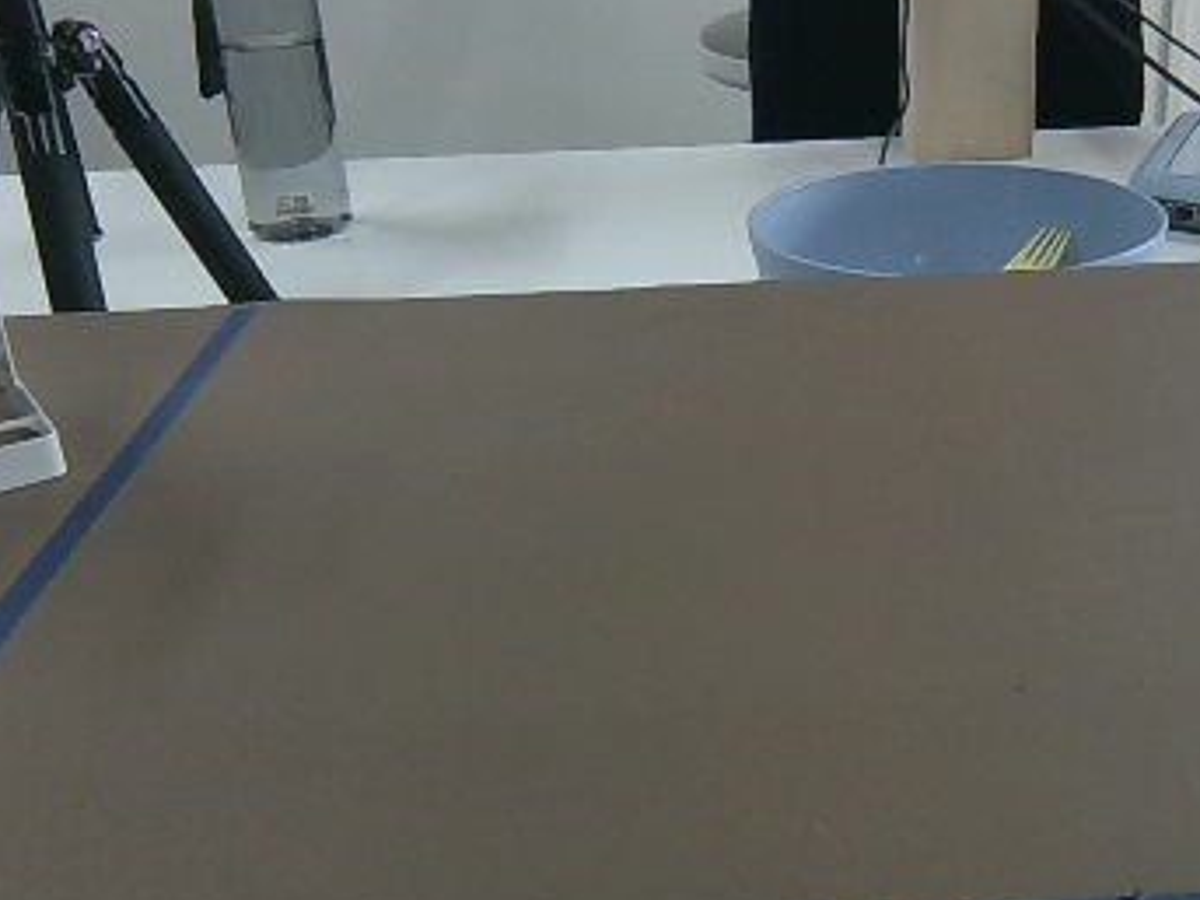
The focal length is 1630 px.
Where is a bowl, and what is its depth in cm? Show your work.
Location: (942, 215)
Edge pixels: (749, 231), (1154, 205)
Apparent size = √((1154 - 749)² + (231 - 205)²) = 406 px
Physical size ≈ 19.5 cm
Depth = focal length × physical size / apparent size = 1630 × 19.5 / 406 = 78.3 cm
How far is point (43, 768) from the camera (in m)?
0.368
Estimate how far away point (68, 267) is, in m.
0.744
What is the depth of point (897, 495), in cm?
48.5
